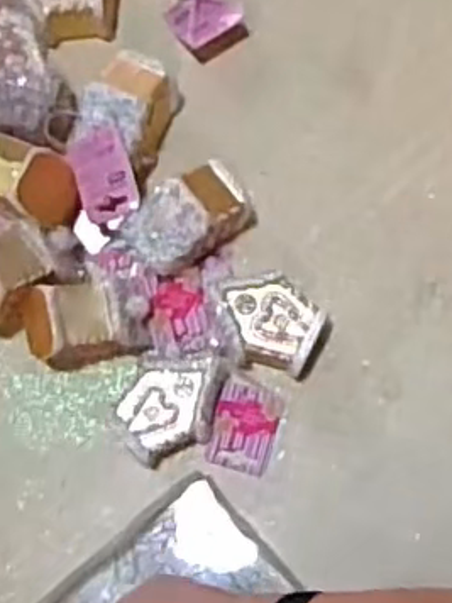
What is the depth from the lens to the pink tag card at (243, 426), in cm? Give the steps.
Edges: (256, 381), (232, 470)
True span parallel to the image plane ~ 6.7 cm
Span in the image = sqrt((256 - 232)**2 + (470 - 381)**2) = 92 px
Focal length ~ 950 px
Distance from the camera = focal length * true span / span in the image = 950 * 6.7 / 92 = 69.2 cm
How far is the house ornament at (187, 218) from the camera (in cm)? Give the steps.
Edges: (132, 254), (241, 186)
True span parallel to the image plane ~ 9.1 cm
Span in the image = sqrt((241 - 132)**2 + (254 - 186)**2) = 128 px
Distance from the camera = focal length * true span / span in the image = 950 * 9.1 / 128 = 67.5 cm
